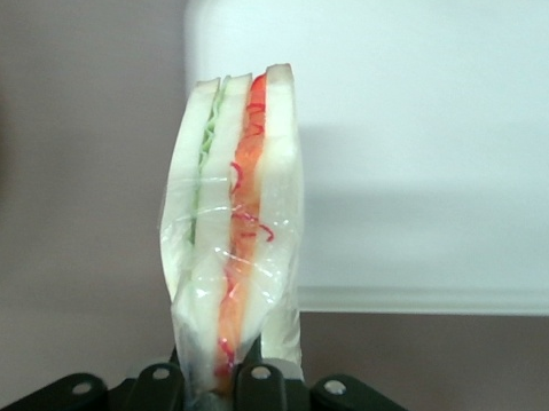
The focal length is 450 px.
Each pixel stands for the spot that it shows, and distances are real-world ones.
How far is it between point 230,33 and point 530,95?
9.45 inches

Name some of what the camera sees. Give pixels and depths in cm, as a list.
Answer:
- sandwich (237,226): 14.8 cm
- tray (461,144): 36.2 cm

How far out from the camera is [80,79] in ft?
1.136

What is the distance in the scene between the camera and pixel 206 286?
136 millimetres

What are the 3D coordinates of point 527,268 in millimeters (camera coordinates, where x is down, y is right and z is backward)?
(54, 216, -387)

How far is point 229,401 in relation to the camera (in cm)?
12.4

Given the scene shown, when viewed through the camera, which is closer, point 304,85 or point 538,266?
point 304,85

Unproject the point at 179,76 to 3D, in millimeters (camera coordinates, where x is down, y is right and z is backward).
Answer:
(-103, -76, -348)

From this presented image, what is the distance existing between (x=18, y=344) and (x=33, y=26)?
0.277 metres

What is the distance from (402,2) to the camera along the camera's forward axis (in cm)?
33.7

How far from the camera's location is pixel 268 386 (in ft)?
0.368

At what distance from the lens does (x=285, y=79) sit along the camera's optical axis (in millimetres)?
188

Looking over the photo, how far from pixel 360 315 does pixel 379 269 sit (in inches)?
1.79

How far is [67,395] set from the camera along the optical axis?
10.5cm

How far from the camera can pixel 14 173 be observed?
361 millimetres

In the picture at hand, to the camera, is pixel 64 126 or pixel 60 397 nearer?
pixel 60 397

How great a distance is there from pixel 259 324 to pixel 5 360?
14.80 inches

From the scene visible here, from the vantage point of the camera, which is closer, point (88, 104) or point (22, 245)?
point (88, 104)
